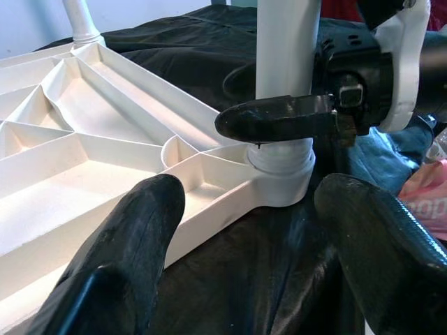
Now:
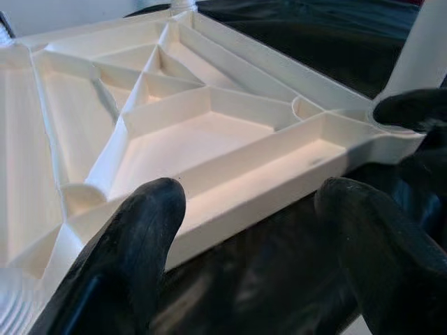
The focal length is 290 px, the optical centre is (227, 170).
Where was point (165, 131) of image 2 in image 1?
[26, 192]
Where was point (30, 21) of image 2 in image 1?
out of view
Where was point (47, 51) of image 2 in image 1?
out of view
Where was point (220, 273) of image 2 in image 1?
out of view
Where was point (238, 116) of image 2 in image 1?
[117, 163]
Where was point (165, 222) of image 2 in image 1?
on the gripper
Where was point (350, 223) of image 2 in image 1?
on the gripper
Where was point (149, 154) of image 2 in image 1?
out of view
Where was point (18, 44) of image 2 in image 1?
out of view
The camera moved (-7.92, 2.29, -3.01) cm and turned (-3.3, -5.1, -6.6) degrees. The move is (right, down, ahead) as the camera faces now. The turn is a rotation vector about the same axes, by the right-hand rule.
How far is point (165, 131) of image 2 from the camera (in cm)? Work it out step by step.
Same point in image 1: (26, 192)
Lens distortion: small
Without the rotation = (26, 192) rotated by (3.3, 5.1, 6.6) degrees = (62, 154)
Disparity in x = 62 − 165 = -103 px
Pixels from centre = 62 − 227 = -165 px
Depth = (focal length × move right − pixels from centre × move ahead) ÷ disparity = (290 × (-7.92) − (-165) × (-3.01)) ÷ (-103) = (-2296.8 − 496.65) ÷ (-103) = -2793.45 ÷ (-103) = 27.1 cm
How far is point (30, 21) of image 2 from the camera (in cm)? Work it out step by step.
Same point in image 1: out of view, so can't triangulate
Estimated depth ≈ 48.4 cm
